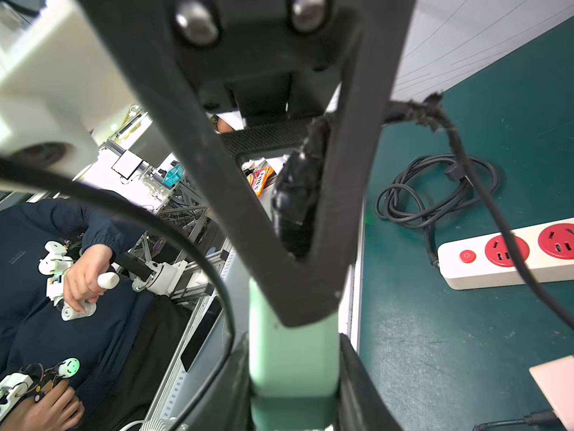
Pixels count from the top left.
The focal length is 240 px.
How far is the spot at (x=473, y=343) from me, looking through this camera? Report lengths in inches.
10 inches or so.
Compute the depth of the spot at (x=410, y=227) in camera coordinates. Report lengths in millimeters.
Estimated at 384 millimeters.
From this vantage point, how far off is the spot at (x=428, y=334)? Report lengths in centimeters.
Approximately 29 centimeters.
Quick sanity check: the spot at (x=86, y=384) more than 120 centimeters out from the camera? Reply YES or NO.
NO
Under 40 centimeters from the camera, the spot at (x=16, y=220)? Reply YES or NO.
NO
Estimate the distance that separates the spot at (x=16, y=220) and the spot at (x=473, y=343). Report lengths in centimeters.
About 116 centimeters.
